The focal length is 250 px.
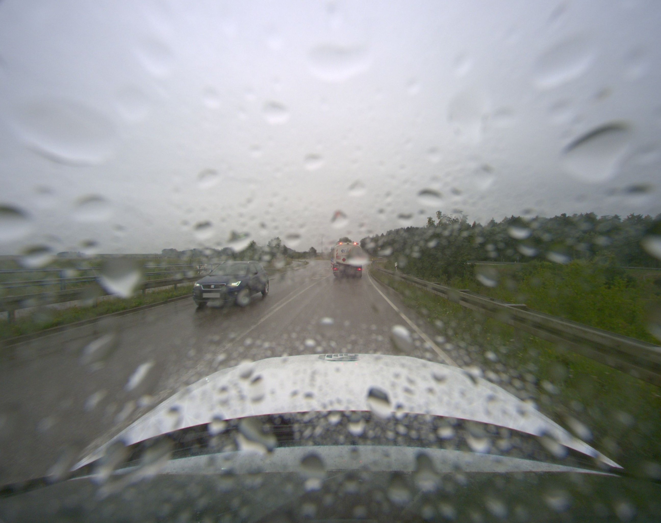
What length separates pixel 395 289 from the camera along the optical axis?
11.6 meters

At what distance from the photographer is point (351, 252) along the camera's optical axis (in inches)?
815

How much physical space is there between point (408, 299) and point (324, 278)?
12.9 m

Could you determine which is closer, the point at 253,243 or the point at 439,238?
the point at 439,238

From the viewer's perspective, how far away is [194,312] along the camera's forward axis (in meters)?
7.72

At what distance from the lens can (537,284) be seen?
22.6ft

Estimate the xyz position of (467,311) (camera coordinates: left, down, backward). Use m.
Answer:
(-3.38, 1.30, -6.29)

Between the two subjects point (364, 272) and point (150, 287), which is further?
point (364, 272)

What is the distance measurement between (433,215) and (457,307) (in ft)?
36.3

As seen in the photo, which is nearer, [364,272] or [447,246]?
[447,246]

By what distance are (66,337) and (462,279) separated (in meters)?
17.0

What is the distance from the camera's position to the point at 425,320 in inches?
247

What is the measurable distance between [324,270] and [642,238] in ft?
338

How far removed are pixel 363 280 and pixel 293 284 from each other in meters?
6.89

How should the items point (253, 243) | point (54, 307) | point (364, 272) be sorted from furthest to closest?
point (253, 243) → point (364, 272) → point (54, 307)

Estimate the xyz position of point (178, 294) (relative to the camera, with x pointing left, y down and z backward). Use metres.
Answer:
(6.82, 1.47, -10.75)

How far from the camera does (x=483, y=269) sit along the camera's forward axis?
65962 mm

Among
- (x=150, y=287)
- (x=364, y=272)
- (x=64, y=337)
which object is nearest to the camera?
(x=64, y=337)

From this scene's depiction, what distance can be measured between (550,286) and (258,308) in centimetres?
839

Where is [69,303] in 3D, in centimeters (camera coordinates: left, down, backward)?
(765, 123, -712)

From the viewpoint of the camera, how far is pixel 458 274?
1640cm

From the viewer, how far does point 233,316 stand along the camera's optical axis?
8.56 m

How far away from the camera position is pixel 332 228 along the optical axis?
20.7 meters
